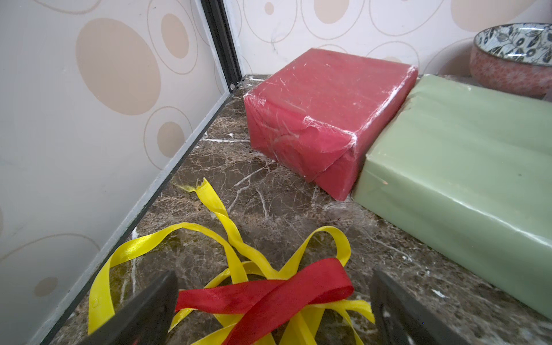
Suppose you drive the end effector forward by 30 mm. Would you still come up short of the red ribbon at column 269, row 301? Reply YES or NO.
NO

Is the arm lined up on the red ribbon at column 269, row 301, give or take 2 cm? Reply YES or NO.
NO

